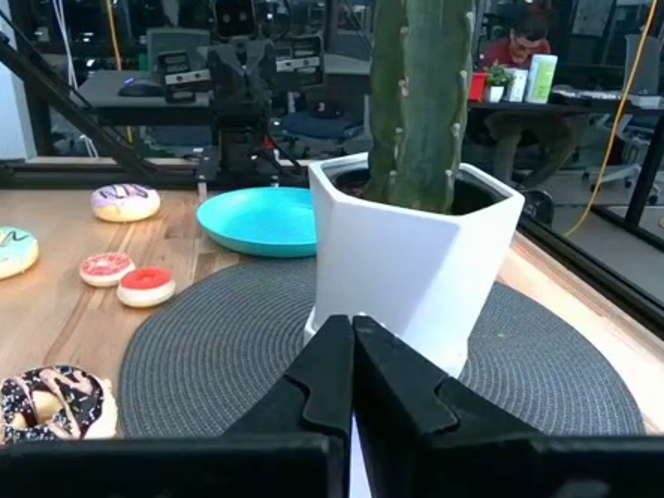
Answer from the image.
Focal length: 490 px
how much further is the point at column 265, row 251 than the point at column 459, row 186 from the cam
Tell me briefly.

About 167 mm.

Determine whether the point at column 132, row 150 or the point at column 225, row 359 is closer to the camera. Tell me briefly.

The point at column 225, row 359 is the nearer one.

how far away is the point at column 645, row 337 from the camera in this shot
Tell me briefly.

I'd say 436 mm.

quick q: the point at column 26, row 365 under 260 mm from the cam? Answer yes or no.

No

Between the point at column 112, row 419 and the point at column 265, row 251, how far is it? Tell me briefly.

Looks like 264 mm.

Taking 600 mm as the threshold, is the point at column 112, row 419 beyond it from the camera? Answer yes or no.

No

